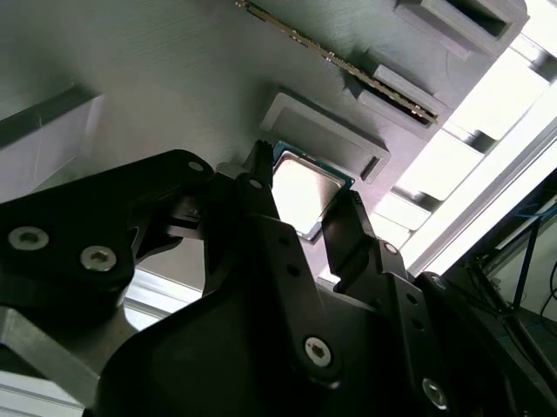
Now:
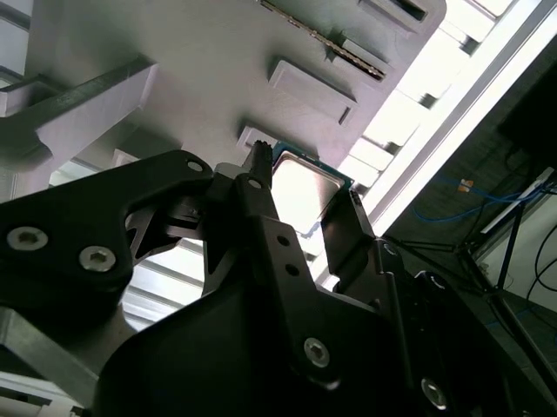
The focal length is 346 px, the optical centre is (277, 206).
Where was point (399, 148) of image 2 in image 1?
[439, 203]
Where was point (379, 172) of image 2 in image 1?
[411, 232]
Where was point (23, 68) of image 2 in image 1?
out of view
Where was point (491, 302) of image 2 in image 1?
[506, 323]
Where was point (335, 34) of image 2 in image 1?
[359, 55]
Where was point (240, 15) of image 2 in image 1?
[219, 27]
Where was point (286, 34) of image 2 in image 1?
[287, 54]
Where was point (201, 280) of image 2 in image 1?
hidden
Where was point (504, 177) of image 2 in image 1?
hidden
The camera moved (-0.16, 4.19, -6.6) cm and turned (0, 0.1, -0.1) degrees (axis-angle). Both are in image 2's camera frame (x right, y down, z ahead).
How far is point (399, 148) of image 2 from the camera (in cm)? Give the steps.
Same point in image 1: (439, 203)
Lens distortion: small
Without the rotation = (439, 203) rotated by (0, -0.1, 0.1) degrees = (438, 203)
Shift in y = 203 - 148 = 55 px
Pixels from centre = 203 - 206 = -3 px
Depth = (focal length * move down - pixels from centre * move ahead) / shift = (346 * 4.19 - (-3) * (-6.6)) / 55 = (1449.74 - 19.8) / 55 = 1429.94 / 55 = 26.0 cm
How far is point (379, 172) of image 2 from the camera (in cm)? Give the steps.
Same point in image 1: (411, 232)
Lens distortion: small
Without the rotation = (411, 232) rotated by (0, -0.1, 0.1) degrees = (410, 232)
Shift in y = 232 - 172 = 60 px
Pixels from centre = 232 - 206 = 26 px
Depth = (focal length * move down - pixels from centre * move ahead) / shift = (346 * 4.19 - 26 * (-6.6)) / 60 = (1449.74 - (-171.6)) / 60 = 1621.34 / 60 = 27.0 cm
